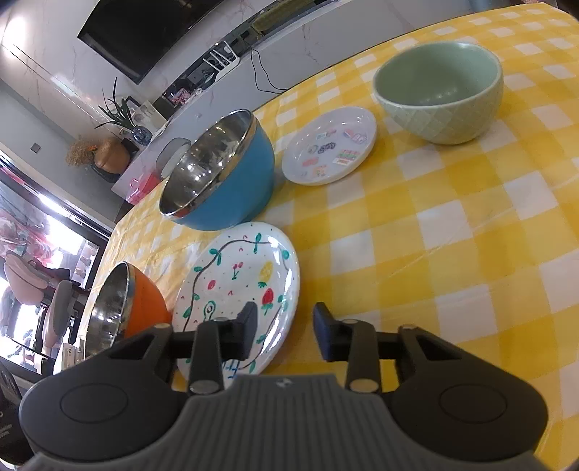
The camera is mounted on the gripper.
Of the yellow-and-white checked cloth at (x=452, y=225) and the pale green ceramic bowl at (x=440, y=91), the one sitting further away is the pale green ceramic bowl.
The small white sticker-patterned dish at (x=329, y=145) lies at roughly 0.231 m from the camera.
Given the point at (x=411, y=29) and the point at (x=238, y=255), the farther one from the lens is the point at (x=411, y=29).
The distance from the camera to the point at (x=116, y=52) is 1.146 m.
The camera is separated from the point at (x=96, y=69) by 1.255 m.
